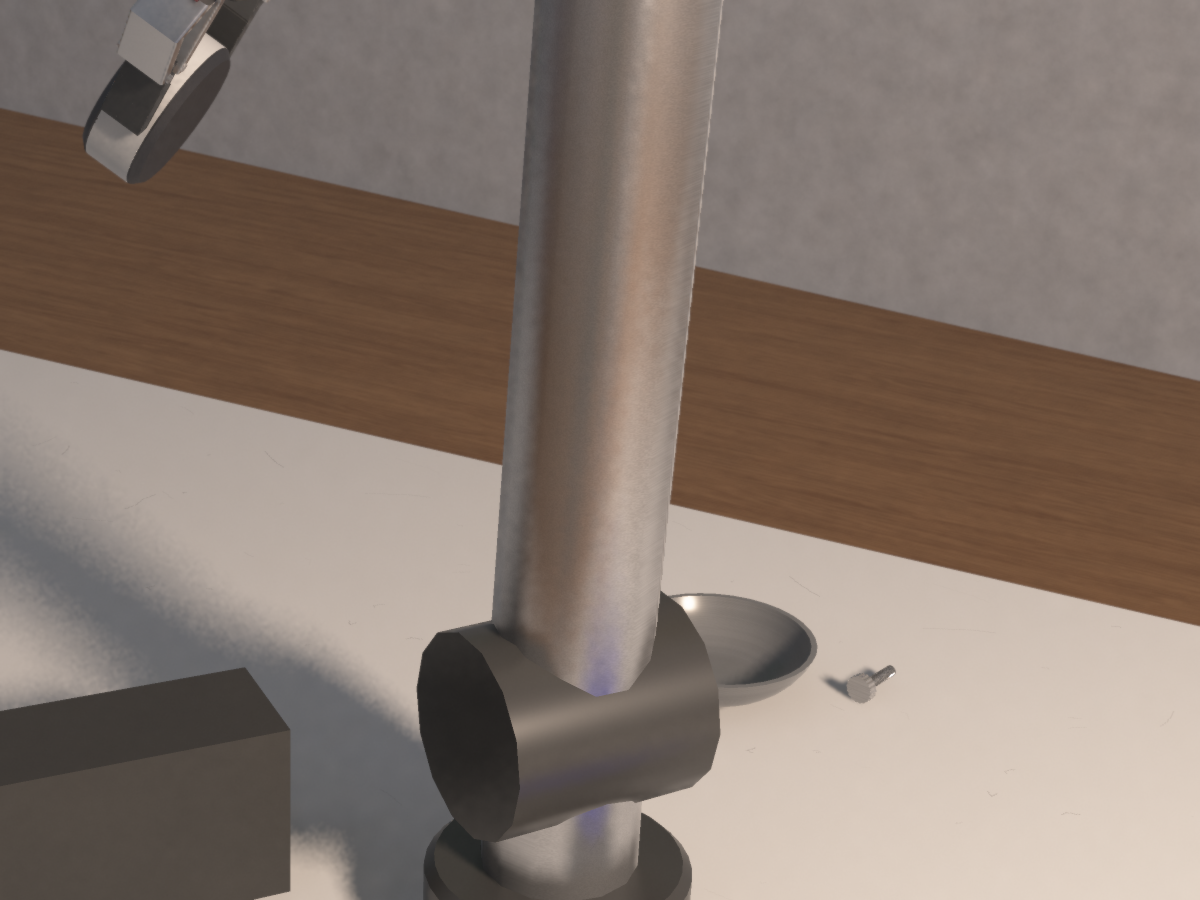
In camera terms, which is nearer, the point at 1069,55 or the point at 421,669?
the point at 421,669

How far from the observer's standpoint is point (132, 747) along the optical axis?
34.08 inches

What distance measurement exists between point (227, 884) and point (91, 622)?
0.873 feet

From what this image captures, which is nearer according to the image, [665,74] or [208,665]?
[665,74]

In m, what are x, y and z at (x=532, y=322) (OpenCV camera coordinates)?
(-0.024, -0.044, 0.770)

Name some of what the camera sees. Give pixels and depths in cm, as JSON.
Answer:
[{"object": "bolt", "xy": [867, 684], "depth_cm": 108.2}]

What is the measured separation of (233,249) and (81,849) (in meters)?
3.399

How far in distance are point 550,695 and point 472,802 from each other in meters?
0.061

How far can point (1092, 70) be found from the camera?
3.722 meters

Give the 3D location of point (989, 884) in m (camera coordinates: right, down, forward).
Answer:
(0.167, 0.186, 0.946)

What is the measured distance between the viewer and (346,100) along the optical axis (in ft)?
14.922

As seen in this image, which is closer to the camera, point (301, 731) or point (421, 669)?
point (421, 669)

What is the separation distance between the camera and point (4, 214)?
430.8 centimetres

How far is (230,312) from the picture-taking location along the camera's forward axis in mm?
3850

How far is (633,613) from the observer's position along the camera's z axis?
0.814 metres

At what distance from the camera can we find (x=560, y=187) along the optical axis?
74.2 centimetres

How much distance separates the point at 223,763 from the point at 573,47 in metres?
0.330

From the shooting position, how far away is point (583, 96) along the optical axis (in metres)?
0.727
